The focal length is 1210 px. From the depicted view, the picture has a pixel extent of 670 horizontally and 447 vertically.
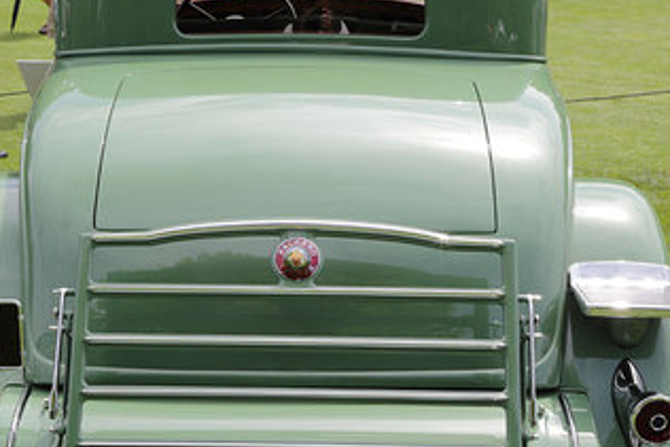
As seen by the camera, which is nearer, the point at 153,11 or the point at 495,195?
the point at 495,195

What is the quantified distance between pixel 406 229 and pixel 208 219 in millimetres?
523

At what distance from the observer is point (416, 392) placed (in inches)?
120

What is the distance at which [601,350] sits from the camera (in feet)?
11.0

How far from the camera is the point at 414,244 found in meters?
3.13

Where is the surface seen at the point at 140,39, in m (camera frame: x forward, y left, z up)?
(4.24, 0.68, 0.64)

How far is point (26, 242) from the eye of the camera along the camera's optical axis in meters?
3.33

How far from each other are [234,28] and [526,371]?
231 cm

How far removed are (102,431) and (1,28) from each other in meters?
13.6

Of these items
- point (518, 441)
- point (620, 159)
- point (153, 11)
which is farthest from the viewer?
point (620, 159)

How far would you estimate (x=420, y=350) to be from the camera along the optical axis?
3095 millimetres

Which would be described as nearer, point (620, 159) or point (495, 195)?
point (495, 195)

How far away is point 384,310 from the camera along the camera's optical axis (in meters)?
3.12

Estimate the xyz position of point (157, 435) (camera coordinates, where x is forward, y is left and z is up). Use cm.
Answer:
(291, 43, -51)

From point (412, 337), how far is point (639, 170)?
584cm

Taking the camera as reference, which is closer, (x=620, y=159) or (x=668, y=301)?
(x=668, y=301)

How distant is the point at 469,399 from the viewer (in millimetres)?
3023

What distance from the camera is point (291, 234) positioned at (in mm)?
3093

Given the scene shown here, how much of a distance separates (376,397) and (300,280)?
1.16 feet

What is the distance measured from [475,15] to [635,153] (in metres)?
5.23

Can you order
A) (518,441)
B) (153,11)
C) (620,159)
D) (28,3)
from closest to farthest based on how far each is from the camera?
(518,441), (153,11), (620,159), (28,3)

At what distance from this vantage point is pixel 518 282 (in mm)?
3233

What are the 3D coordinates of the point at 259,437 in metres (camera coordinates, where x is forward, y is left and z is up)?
(2.91, 0.18, -0.52)
